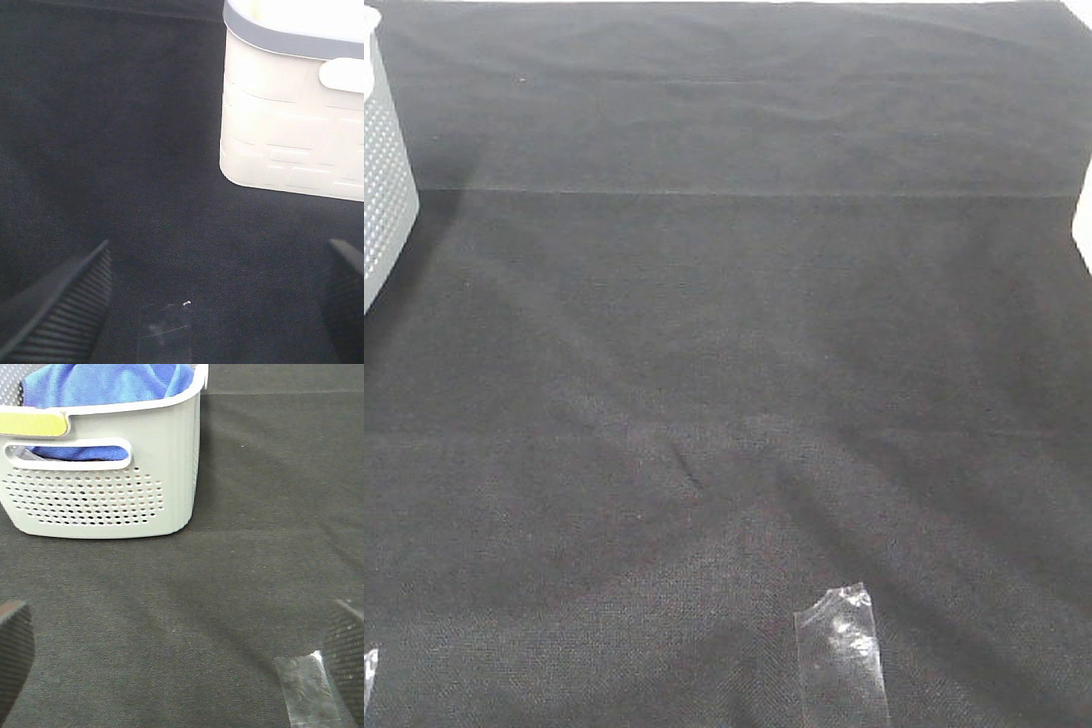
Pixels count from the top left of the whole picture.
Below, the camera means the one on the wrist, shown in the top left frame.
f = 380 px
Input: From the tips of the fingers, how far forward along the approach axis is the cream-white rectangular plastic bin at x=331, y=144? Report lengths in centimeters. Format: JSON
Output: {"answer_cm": 24.2}
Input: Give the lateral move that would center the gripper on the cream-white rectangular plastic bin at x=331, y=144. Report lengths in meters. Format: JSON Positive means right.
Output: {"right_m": 0.114}
